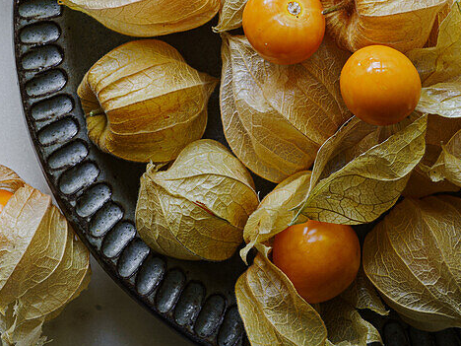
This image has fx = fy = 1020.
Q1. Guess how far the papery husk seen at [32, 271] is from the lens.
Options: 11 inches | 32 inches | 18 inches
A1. 11 inches

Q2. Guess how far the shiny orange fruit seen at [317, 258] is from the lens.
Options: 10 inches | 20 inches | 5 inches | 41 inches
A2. 10 inches

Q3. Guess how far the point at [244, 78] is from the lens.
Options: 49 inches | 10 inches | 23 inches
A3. 10 inches

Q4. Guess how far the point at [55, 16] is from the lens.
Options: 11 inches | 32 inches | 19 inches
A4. 11 inches

